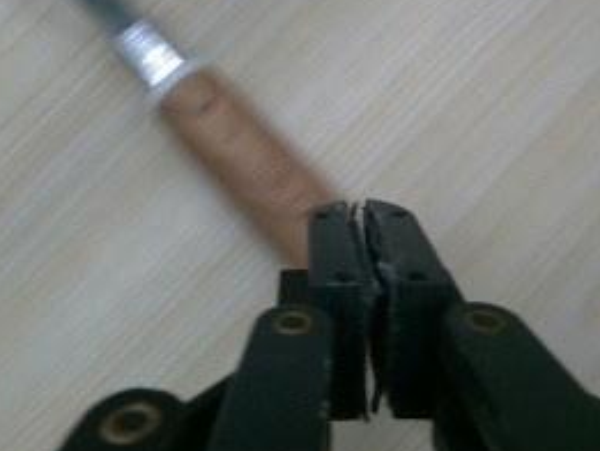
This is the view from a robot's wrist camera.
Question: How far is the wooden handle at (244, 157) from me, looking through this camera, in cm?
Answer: around 14.5 centimeters

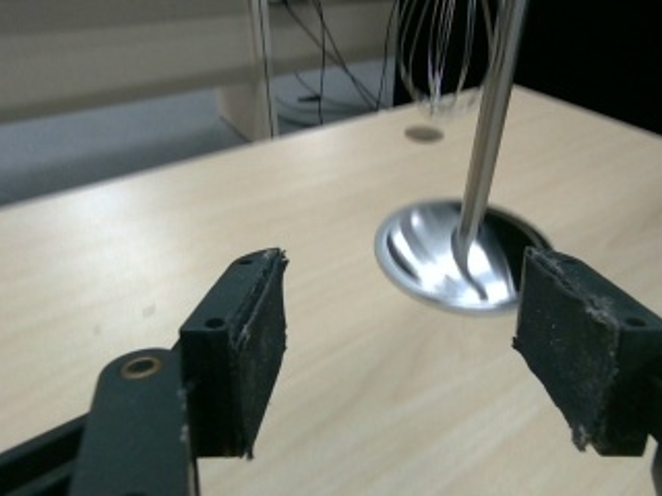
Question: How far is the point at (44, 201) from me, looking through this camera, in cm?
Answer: around 41.9 centimeters

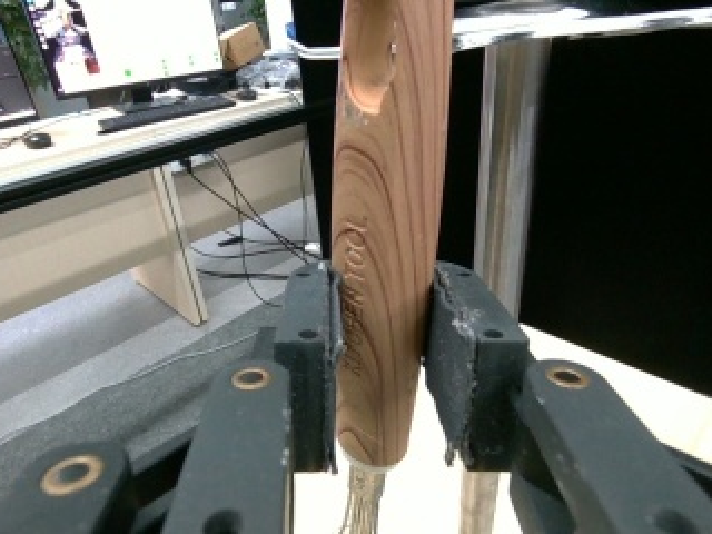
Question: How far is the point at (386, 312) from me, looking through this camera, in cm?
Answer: around 9.7 centimeters

